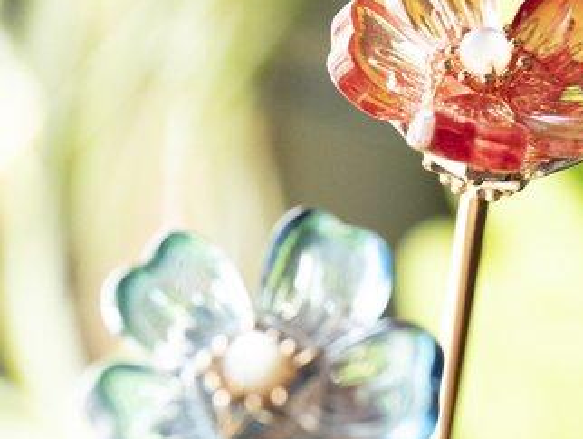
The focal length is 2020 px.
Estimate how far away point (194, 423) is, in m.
0.15
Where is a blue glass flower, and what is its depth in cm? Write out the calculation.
Position in the image: (265, 372)
Opposite edges: (87, 394), (439, 351)
Apparent size = sqrt((439 - 87)^2 + (394 - 351)^2) = 355 px
Real size ≈ 2.7 cm
Depth = focal length * real size / apparent size = 2020 * 2.7 / 355 = 15.4 cm
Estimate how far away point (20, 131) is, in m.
0.36
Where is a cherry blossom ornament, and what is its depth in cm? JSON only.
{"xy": [487, 68], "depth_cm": 14.4}
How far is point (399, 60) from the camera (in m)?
0.15
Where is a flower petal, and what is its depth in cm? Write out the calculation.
Position in the image: (178, 298)
Opposite edges: (104, 311), (243, 285)
Apparent size = sqrt((243 - 104)^2 + (311 - 285)^2) = 141 px
Real size ≈ 1.2 cm
Depth = focal length * real size / apparent size = 2020 * 1.2 / 141 = 17.2 cm
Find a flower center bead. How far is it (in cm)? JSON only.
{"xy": [254, 361], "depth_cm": 14.8}
